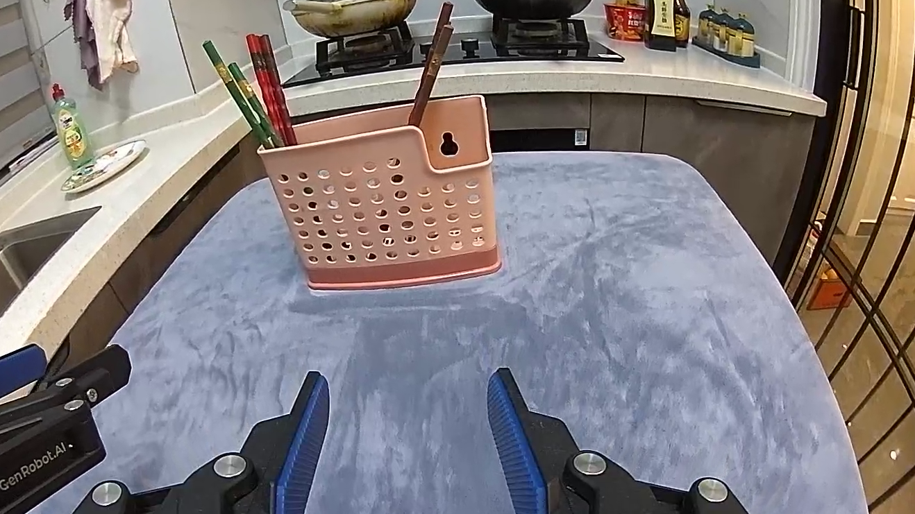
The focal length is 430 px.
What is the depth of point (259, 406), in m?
0.31
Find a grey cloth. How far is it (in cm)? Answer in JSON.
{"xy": [634, 313], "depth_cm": 31.0}
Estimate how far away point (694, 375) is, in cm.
25.4
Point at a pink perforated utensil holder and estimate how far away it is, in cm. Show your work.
Location: (384, 200)
Edges: (283, 214), (492, 181)
Apparent size = sqrt((492 - 283)**2 + (214 - 181)**2) = 212 px
Physical size ~ 17.8 cm
Depth = focal length * physical size / apparent size = 430 * 17.8 / 212 = 36.1 cm
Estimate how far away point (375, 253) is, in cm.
37.3
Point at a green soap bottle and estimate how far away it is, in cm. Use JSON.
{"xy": [76, 141], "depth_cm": 76.3}
